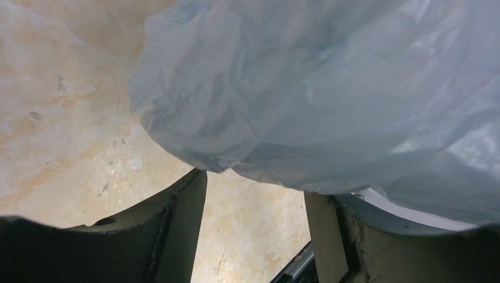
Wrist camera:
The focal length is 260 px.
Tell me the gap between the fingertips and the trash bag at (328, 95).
7.3 centimeters
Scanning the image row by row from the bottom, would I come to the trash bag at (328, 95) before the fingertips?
no
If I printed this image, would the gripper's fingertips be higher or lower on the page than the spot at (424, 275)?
higher
